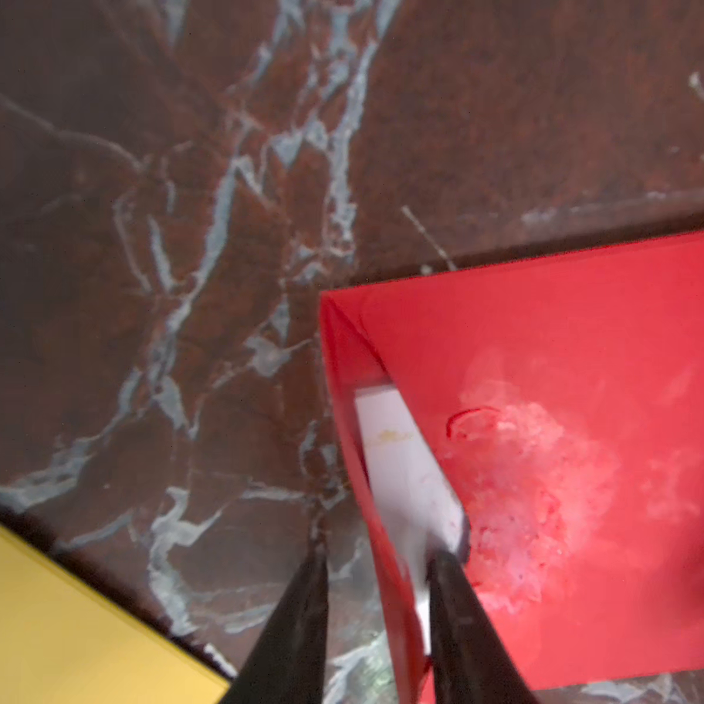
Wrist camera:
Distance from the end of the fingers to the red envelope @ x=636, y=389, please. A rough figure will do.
roughly 7 centimetres
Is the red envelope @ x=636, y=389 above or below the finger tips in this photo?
above
